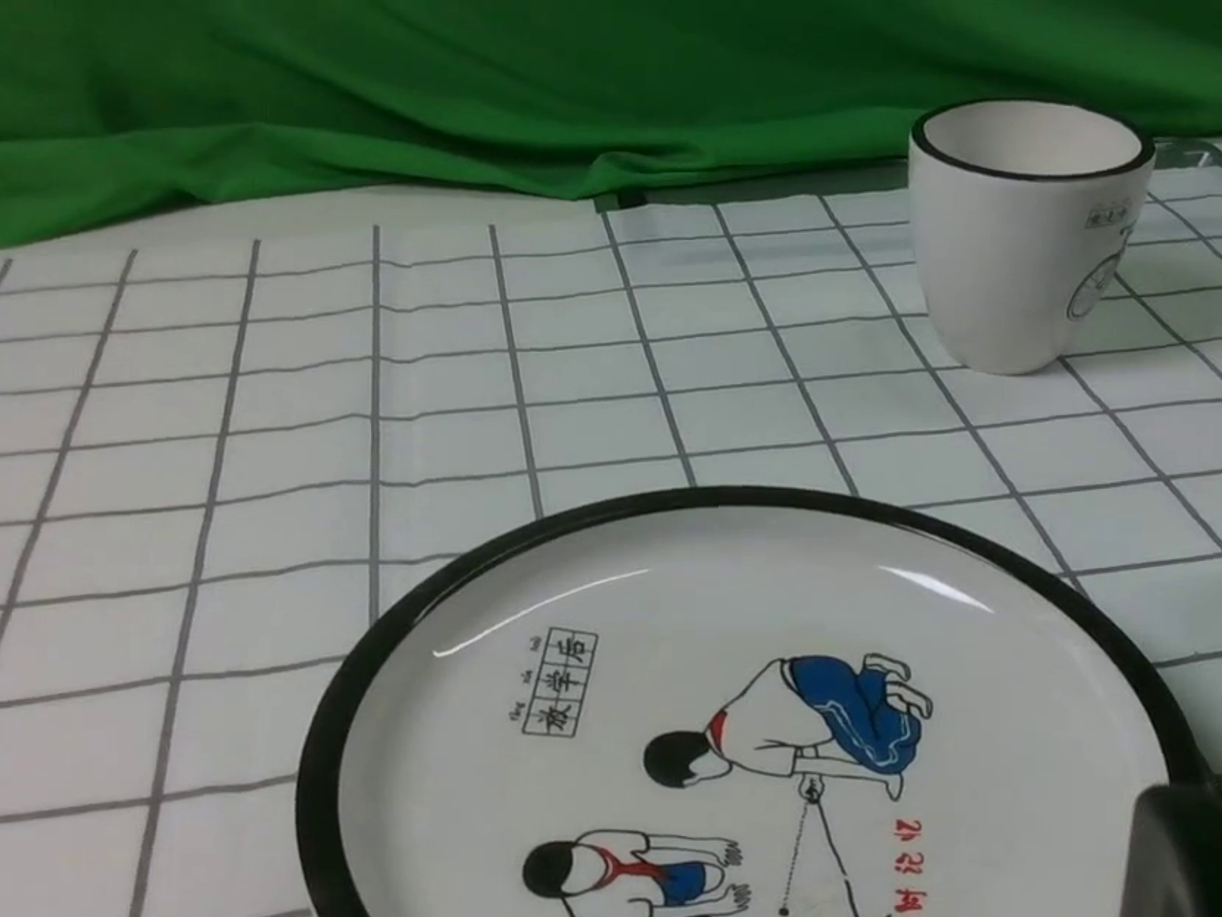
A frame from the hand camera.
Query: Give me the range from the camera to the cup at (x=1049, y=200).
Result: 41.3 centimetres
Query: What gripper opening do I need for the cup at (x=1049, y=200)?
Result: 6.9 centimetres
